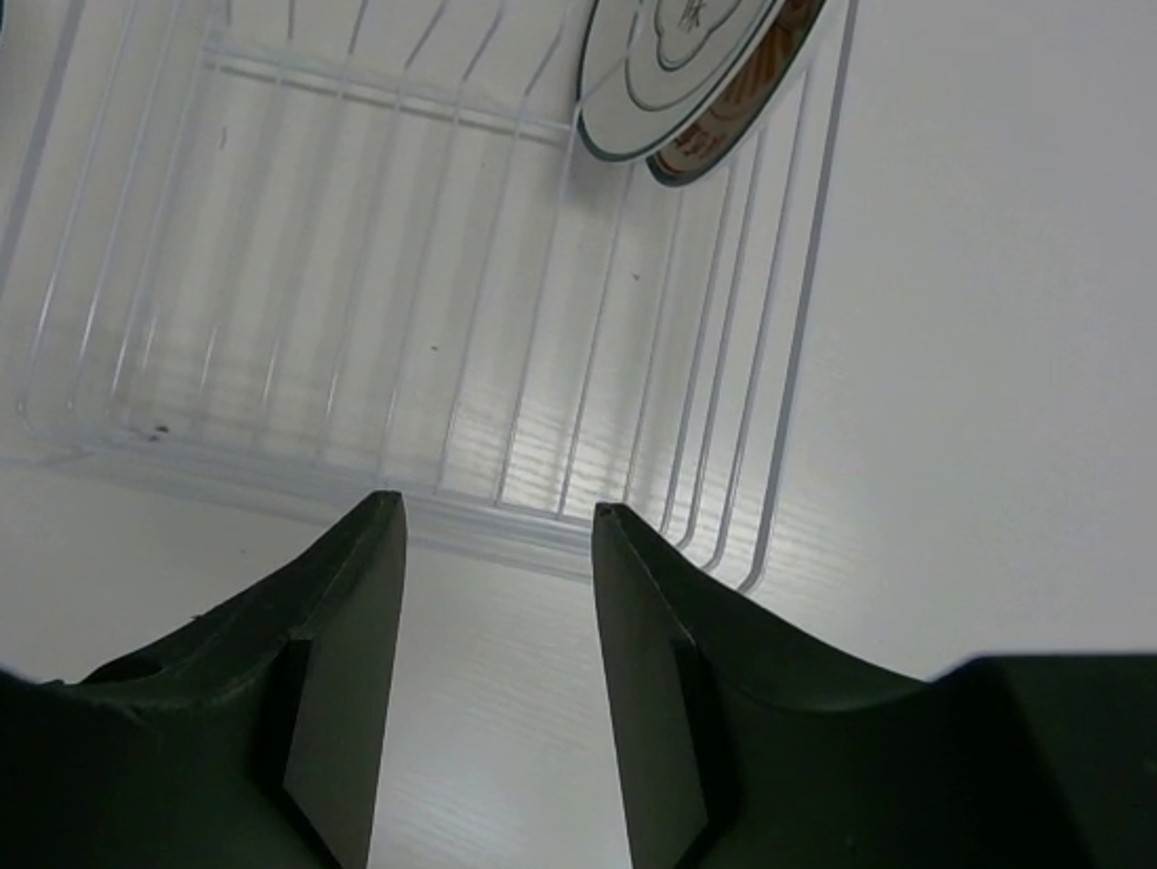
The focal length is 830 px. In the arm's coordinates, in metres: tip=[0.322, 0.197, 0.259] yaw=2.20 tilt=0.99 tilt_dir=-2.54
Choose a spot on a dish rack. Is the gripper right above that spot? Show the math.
Dish rack: pixel (320, 261)
Where the gripper would land: (478, 517)
Error right in the image ~ -0.080 m
Error up in the image ~ 0.130 m
Image right, in the arm's axes = (cos(yaw), sin(yaw)) = (cos(2.20), sin(2.20)) = (-0.589, 0.808)
Image up, in the arm's axes = (-sin(yaw), cos(yaw)) = (-0.808, -0.589)
Move = error right * image right + error up * image up = -0.080 * (-0.589, 0.808) + 0.130 * (-0.808, -0.589) = (-0.058, -0.141) m
Target = tip + move = (0.322, 0.197) + (-0.058, -0.141) = (0.264, 0.056) m
Length of the move = sqrt((-0.058)**2 + (-0.141)**2) = 0.152 m
Lined up (within 0.02 m)? 0.152 >= 0.02, so no
